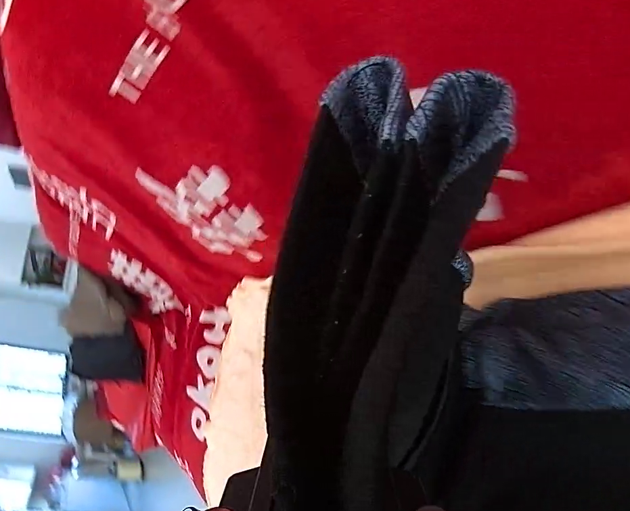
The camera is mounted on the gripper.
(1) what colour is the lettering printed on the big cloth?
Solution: The lettering is white.
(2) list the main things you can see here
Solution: red printed cloth, black and grey fabric, pale tan surface, bright window, clutter in the background
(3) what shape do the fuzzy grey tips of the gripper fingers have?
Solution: rounded, curled loops
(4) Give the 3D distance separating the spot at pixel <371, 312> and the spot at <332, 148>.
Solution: 0.031 m
